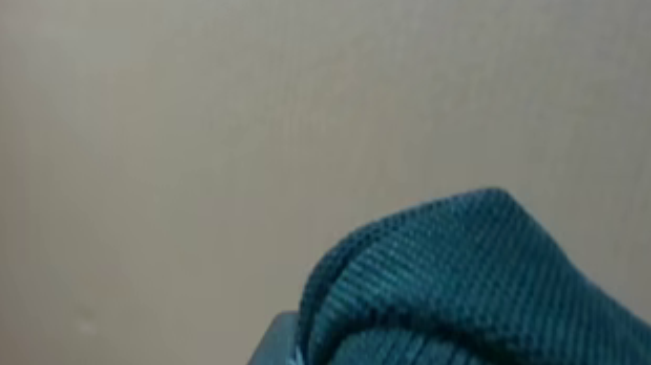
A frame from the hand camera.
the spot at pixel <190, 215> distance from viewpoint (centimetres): 46.5
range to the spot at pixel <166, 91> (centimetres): 44.7
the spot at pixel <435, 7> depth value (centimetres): 35.1
